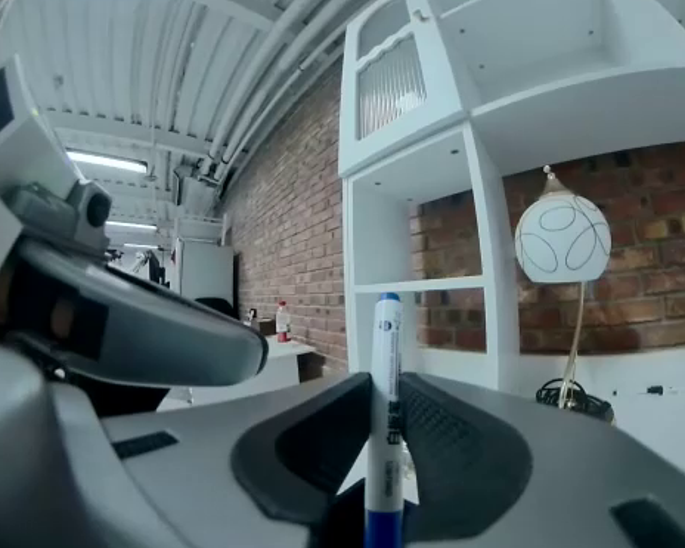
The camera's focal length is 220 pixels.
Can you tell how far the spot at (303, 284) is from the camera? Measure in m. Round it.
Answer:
The depth is 1.24 m.
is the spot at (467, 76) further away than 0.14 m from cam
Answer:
yes
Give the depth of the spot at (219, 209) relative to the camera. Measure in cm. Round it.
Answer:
The spot at (219, 209) sits about 373 cm away.
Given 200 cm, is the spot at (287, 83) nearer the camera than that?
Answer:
yes
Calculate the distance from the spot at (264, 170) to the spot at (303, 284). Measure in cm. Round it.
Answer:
Roughly 126 cm.
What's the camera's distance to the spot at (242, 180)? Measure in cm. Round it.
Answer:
Roughly 250 cm from the viewpoint.
